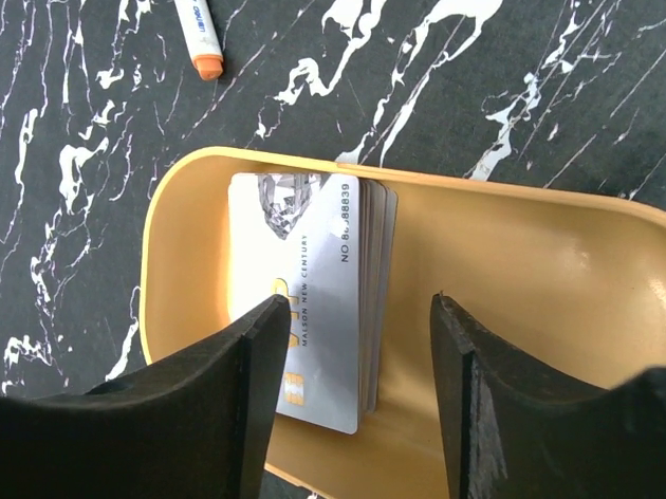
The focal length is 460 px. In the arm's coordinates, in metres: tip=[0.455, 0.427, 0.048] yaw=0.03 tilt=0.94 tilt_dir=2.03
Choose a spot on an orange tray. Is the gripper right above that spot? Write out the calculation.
Orange tray: pixel (587, 276)
Spot straight below the gripper: (357, 304)
Error right in the picture ≈ 0.067 m
Error up in the picture ≈ 0.010 m
Picture right, in the arm's axes = (cos(yaw), sin(yaw)) = (cos(0.03), sin(0.03)) = (1.000, 0.030)
Picture up, in the arm's axes = (-sin(yaw), cos(yaw)) = (-0.030, 1.000)
Move = error right * picture right + error up * picture up = 0.067 * (1.000, 0.030) + 0.010 * (-0.030, 1.000) = (0.067, 0.012) m
Goal = tip + move = (0.455, 0.427) + (0.067, 0.012) = (0.522, 0.439) m
Distance to move = sqrt(0.067^2 + 0.012^2) = 0.068 m
Lined up (within 0.02 m)? 0.068 >= 0.02, so no
